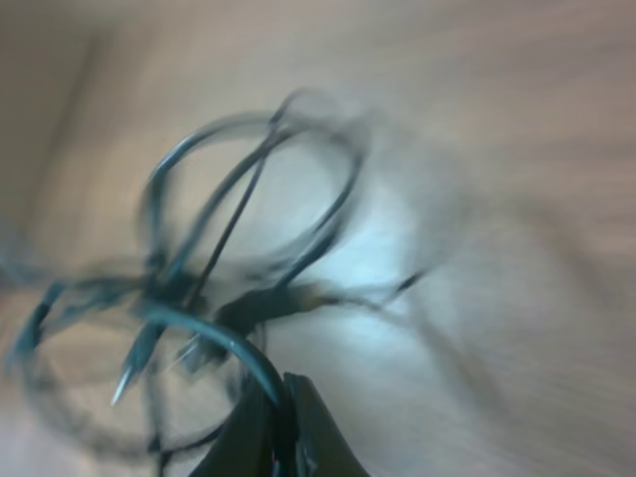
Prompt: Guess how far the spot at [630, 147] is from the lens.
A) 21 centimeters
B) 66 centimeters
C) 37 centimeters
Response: A)

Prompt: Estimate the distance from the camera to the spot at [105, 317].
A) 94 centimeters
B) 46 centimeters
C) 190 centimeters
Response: B)

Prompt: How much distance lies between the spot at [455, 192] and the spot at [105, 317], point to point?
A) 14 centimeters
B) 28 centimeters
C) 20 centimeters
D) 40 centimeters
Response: D)

